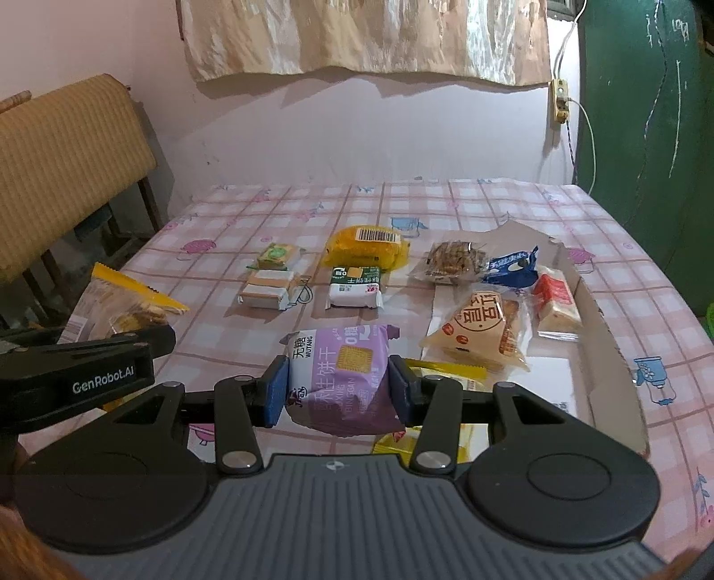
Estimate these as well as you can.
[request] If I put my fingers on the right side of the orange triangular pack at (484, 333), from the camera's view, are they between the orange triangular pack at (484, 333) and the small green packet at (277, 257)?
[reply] no
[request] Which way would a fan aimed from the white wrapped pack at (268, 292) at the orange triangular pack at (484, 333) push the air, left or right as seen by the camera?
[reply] right
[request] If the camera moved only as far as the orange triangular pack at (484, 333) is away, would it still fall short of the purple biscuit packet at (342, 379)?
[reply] no
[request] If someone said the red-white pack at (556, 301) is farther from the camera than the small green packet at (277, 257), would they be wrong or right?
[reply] wrong
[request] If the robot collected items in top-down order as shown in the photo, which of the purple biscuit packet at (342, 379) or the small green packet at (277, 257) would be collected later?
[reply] the purple biscuit packet
